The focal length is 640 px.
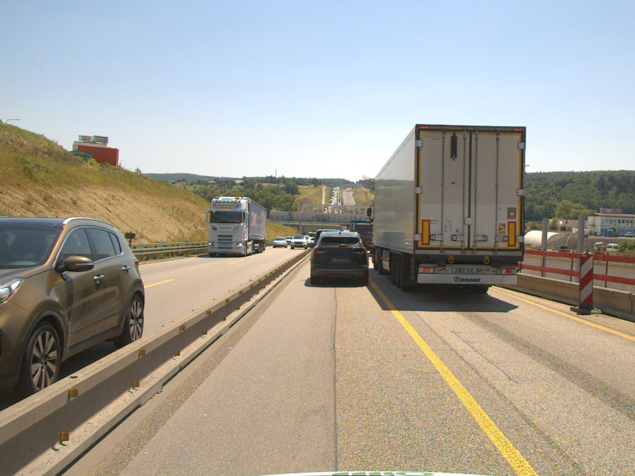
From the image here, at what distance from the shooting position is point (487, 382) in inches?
260

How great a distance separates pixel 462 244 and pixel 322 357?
24.0ft

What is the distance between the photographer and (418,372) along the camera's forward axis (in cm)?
716

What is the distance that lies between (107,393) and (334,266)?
13939 mm

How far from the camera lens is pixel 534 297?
16.0 metres

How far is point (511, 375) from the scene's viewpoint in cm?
698

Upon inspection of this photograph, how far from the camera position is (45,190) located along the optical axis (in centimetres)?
4256

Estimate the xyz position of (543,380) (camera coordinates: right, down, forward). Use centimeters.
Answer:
(238, 143, 665)

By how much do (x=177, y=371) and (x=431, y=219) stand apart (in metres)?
8.72

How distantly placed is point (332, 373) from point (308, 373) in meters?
0.31

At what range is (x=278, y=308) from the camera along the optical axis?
1323 centimetres

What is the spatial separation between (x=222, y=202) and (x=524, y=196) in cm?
3251

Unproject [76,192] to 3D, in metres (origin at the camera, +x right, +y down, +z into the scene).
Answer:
(-18.18, -3.29, 49.38)

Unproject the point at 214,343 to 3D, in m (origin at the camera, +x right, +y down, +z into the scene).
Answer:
(-1.41, 1.38, 8.89)

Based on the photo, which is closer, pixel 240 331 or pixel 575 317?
pixel 240 331

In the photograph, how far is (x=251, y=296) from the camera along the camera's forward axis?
43.7ft

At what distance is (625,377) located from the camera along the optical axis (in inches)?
271

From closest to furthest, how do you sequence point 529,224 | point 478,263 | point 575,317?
point 575,317 → point 529,224 → point 478,263

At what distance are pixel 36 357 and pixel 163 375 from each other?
1.14 metres

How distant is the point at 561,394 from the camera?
6156mm

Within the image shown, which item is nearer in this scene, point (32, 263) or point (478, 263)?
point (32, 263)

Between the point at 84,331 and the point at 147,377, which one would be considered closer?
the point at 147,377

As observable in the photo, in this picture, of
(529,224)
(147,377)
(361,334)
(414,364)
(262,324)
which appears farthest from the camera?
(529,224)
